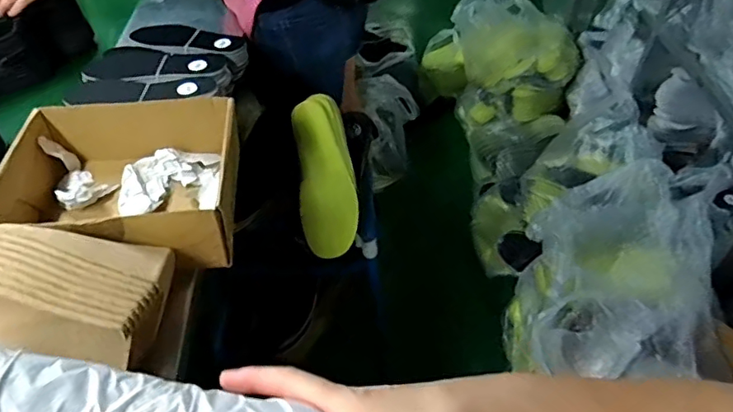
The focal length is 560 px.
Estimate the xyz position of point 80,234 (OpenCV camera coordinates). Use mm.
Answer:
(-300, 30, 571)

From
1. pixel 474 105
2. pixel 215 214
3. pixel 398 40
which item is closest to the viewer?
pixel 215 214

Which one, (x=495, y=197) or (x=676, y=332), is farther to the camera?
(x=495, y=197)

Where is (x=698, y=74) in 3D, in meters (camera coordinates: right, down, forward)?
(0.689, -0.277, 1.210)

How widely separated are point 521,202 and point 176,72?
36.73 inches

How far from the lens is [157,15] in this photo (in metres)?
1.11

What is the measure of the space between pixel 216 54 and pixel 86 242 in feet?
1.46

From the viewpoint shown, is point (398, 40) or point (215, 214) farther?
point (398, 40)

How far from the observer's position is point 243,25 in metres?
1.03

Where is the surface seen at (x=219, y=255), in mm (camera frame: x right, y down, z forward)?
(-168, 56, 633)

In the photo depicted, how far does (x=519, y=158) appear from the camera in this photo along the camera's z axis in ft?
5.39

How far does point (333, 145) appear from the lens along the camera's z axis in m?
1.02

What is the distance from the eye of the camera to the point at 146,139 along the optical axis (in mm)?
768

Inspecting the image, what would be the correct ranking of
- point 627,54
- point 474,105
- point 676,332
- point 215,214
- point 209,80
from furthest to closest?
point 474,105
point 627,54
point 676,332
point 209,80
point 215,214

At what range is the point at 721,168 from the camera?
1149 mm

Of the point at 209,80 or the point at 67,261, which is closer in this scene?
the point at 67,261

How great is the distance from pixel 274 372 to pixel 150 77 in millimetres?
595

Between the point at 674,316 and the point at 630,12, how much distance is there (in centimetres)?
82.0

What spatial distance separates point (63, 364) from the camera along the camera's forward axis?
28.8 centimetres

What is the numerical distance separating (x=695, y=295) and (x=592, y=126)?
0.57m

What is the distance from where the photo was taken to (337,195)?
98.1 cm

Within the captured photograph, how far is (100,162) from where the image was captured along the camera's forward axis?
0.78 metres

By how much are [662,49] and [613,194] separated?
427 millimetres
